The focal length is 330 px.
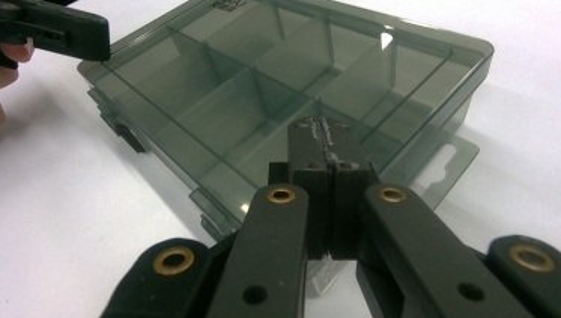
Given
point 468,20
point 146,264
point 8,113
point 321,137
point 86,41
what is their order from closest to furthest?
point 146,264 → point 321,137 → point 86,41 → point 468,20 → point 8,113

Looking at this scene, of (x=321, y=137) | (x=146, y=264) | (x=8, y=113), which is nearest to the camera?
(x=146, y=264)

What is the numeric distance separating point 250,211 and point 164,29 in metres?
0.203

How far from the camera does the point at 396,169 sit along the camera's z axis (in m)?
0.123

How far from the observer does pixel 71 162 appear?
224mm

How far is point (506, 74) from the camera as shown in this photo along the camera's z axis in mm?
190

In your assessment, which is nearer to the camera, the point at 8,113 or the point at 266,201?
the point at 266,201

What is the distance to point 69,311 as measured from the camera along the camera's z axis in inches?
6.25

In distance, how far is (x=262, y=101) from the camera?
0.194 m

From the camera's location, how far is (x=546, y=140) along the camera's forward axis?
15.8 centimetres

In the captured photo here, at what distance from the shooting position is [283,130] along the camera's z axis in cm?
14.2

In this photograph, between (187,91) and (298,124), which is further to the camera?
(187,91)

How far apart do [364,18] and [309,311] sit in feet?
0.501

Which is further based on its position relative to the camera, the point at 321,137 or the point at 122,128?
the point at 122,128

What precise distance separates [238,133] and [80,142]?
0.406ft

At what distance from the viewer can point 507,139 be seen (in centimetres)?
16.5

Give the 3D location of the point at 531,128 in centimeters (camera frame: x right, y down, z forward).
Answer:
(13.2, -1.6, 16.5)

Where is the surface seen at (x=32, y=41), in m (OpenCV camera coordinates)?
(-0.150, -0.071, 0.200)

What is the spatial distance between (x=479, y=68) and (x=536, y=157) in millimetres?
57

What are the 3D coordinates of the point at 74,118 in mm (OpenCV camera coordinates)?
(-159, -31, 256)

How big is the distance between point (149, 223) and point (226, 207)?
71 mm

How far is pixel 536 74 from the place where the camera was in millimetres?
184

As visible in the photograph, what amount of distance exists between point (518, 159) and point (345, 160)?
12.2cm
